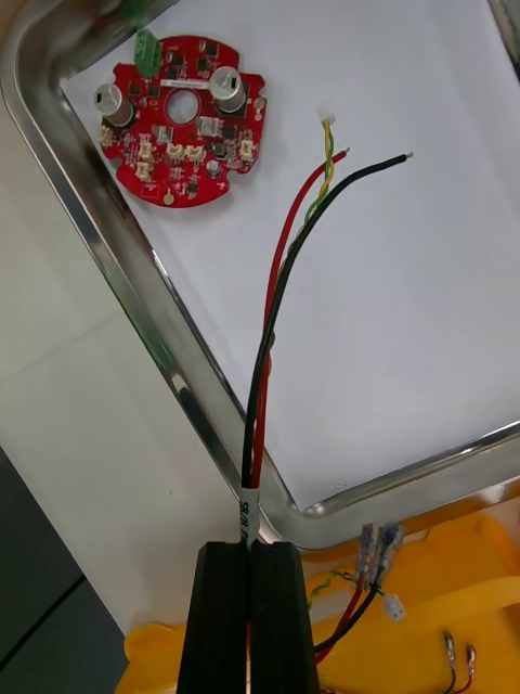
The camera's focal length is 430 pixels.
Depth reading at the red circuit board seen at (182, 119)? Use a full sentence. The estimated depth of the red circuit board seen at (182, 119) from the camera is 23.2 cm.
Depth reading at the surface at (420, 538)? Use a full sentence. The estimated depth of the surface at (420, 538) from the camera is 27.5 cm.
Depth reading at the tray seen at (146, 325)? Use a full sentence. The estimated depth of the tray seen at (146, 325) from the camera is 23.9 cm.
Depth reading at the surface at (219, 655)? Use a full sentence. The estimated depth of the surface at (219, 655) from the camera is 7.3 cm.
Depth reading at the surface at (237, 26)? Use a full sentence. The estimated depth of the surface at (237, 26) from the camera is 22.3 cm.
